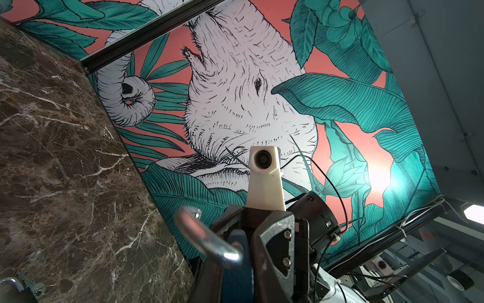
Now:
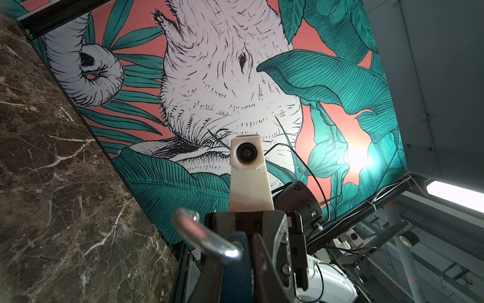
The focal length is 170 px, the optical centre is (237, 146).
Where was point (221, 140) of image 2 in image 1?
[237, 157]
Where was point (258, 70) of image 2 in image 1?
[272, 92]
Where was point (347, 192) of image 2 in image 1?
[371, 214]
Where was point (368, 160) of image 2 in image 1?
[391, 180]
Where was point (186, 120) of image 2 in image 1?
[206, 138]
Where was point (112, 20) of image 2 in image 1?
[148, 57]
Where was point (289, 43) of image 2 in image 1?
[301, 68]
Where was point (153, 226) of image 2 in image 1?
[173, 237]
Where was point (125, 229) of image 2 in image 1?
[149, 237]
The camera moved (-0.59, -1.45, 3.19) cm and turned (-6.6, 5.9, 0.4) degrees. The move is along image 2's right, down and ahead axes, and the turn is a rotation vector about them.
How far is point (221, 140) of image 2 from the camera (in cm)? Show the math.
Same point in image 1: (237, 157)
Lens distortion: small
Corrected for the turn = (237, 157) rotated by (6.6, -5.9, -0.4) degrees = (219, 137)
Shift in y = 137 − 140 = -3 px, too small to triangulate
Depth by eye ≈ 58.5 cm
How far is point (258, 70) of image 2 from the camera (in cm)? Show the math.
Same point in image 1: (272, 92)
Lens distortion: small, but non-square pixels can throw off triangulation
Depth by eye ≈ 57.0 cm
